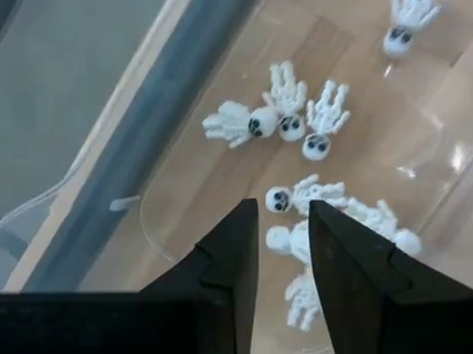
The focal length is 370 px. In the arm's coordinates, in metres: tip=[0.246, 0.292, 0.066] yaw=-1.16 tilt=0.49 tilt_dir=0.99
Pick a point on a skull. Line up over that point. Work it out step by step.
Skull: pixel (317, 143)
Going straight down, the gripper lands at: (313, 199)
Error right in the picture ≈ 0.004 m
Error up in the picture ≈ 0.025 m
Picture right, in the arm's axes = (cos(yaw), sin(yaw)) = (cos(-1.16), sin(-1.16)) = (0.399, -0.917)
Picture up, in the arm's axes = (-sin(yaw), cos(yaw)) = (0.917, 0.399)
Move = error right · picture right + error up · picture up = 0.004 · (0.399, -0.917) + 0.025 · (0.917, 0.399) = (0.025, 0.006) m
Goal = tip + move = (0.246, 0.292) + (0.025, 0.006) = (0.271, 0.298) m
Distance to move = √(0.025² + 0.006²) = 0.026 m
Lined up already (within 0.02 m)? 0.026 ≥ 0.02, so no
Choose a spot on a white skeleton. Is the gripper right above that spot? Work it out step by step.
White skeleton: pixel (416, 12)
Going straight down, the gripper lands at: (313, 199)
Error right in the picture ≈ 0.047 m
Error up in the picture ≈ 0.083 m
Picture right, in the arm's axes = (cos(yaw), sin(yaw)) = (cos(-1.16), sin(-1.16)) = (0.399, -0.917)
Picture up, in the arm's axes = (-sin(yaw), cos(yaw)) = (0.917, 0.399)
Move = error right · picture right + error up · picture up = 0.047 · (0.399, -0.917) + 0.083 · (0.917, 0.399) = (0.095, -0.010) m
Goal = tip + move = (0.246, 0.292) + (0.095, -0.010) = (0.341, 0.282) m
Distance to move = √(0.095² + (-0.010)²) = 0.096 m
Lined up (within 0.02 m)? 0.096 ≥ 0.02, so no
